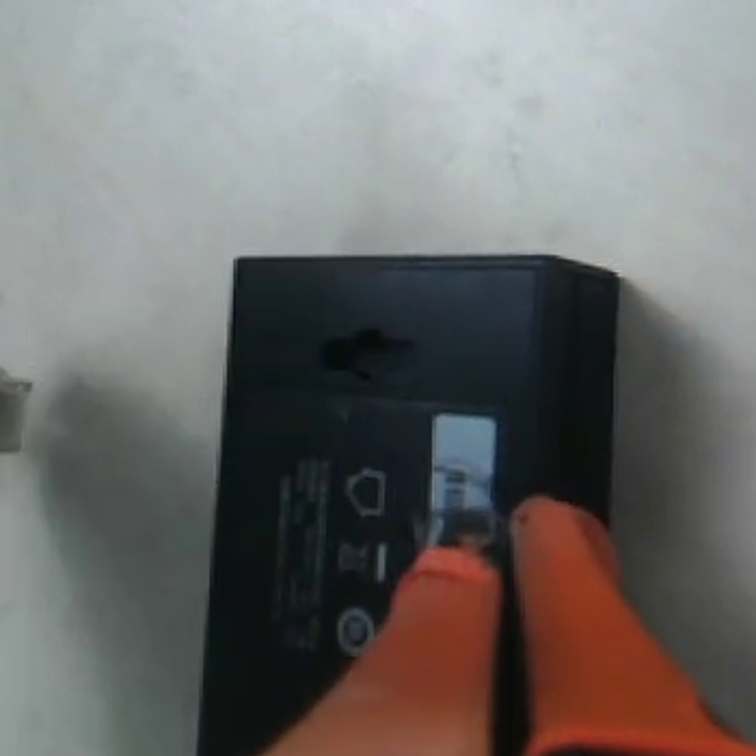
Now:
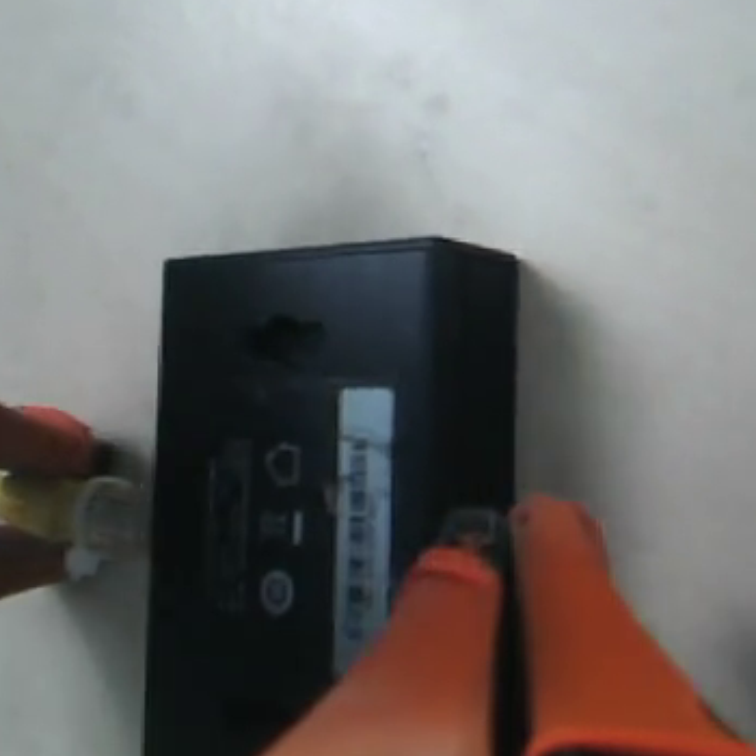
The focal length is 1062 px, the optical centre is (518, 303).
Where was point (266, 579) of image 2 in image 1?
[344, 617]
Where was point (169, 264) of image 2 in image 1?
[240, 262]
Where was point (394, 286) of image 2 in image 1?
[498, 306]
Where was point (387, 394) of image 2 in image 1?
[489, 424]
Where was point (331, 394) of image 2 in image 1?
[424, 419]
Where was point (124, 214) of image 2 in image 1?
[174, 203]
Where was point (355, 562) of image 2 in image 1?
hidden
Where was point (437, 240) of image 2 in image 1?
[549, 259]
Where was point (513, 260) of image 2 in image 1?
[613, 278]
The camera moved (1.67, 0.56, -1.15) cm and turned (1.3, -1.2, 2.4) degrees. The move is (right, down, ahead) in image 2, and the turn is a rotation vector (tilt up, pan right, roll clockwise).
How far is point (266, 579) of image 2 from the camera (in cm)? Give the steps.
Match in image 1: (344, 617)
Lens distortion: small
Without the rotation = (344, 617) rotated by (-1.3, 1.2, -2.4) degrees = (379, 649)
Disparity in x = 379 - 266 = 113 px
Pixels from centre = 379 - 518 = -139 px
Depth = (focal length * move right - pixels from centre * move ahead) / disparity = (1062 * 1.67 - (-139) * (-1.15)) / 113 = (1773.54 - 159.85) / 113 = 1613.69 / 113 = 14.3 cm
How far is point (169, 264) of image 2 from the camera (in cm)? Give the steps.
Match in image 1: (240, 262)
Lens distortion: small
Without the rotation = (240, 262) rotated by (-1.3, 1.2, -2.4) degrees = (263, 297)
Disparity in x = 263 - 169 = 94 px
Pixels from centre = 263 - 518 = -255 px
Depth = (focal length * move right - pixels from centre * move ahead) / disparity = (1062 * 1.67 - (-255) * (-1.15)) / 94 = (1773.54 - 293.25) / 94 = 1480.29 / 94 = 15.7 cm
